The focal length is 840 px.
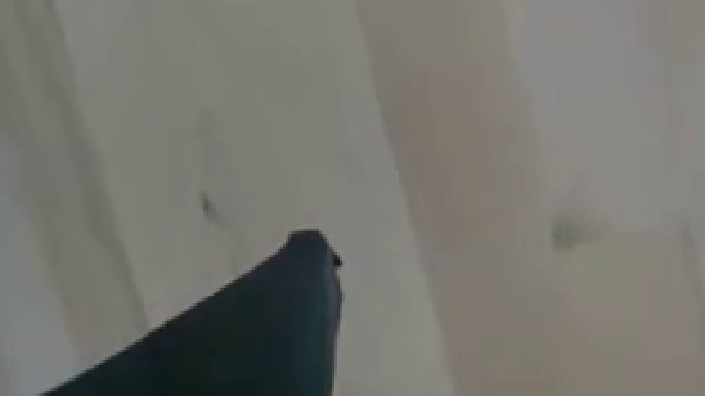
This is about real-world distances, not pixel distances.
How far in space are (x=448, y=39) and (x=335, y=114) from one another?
4.5 cm

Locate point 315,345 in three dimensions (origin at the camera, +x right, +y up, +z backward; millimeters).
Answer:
(-4, -16, -94)

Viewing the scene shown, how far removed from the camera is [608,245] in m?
0.283

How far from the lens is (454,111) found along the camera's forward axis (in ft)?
0.909

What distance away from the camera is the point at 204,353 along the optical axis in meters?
0.073

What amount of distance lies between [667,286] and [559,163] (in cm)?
5.9

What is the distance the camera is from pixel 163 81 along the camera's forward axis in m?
0.278

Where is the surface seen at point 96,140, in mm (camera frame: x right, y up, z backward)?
(-82, 19, -281)

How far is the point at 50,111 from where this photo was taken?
0.921 ft

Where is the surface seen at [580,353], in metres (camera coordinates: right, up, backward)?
(0.080, -0.055, -0.289)

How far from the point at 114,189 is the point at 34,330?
0.177ft

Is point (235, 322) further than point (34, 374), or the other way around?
point (34, 374)

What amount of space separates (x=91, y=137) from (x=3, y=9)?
0.049m

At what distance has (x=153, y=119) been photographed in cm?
28.0

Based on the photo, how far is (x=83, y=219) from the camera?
286 millimetres

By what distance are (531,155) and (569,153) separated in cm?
1.3

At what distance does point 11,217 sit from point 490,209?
0.514ft

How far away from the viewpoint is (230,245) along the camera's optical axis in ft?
0.937

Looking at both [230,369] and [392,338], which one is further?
[392,338]

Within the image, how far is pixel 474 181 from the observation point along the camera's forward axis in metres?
0.280

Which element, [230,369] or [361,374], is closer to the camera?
[230,369]
